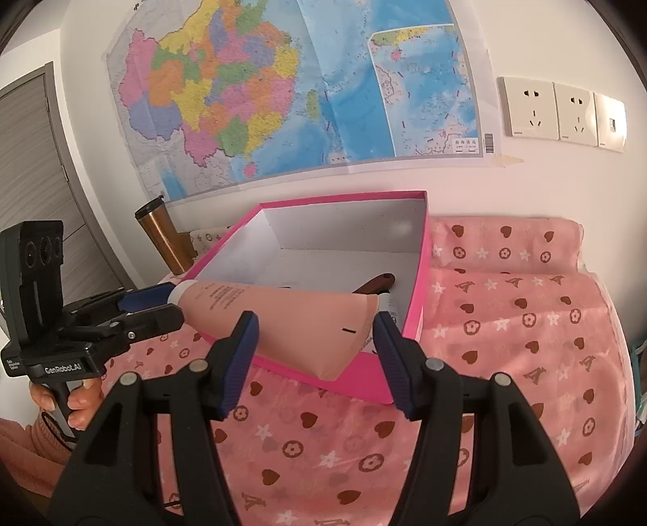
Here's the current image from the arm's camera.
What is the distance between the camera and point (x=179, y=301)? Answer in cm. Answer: About 17.8 cm.
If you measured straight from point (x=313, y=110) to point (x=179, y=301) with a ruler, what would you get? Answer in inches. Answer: About 12.7 in.
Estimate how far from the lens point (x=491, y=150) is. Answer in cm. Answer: About 25.5 cm.
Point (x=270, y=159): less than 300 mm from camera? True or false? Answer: False.
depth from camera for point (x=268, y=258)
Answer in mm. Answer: About 468 mm.
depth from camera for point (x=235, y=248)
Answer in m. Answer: About 0.396 m.
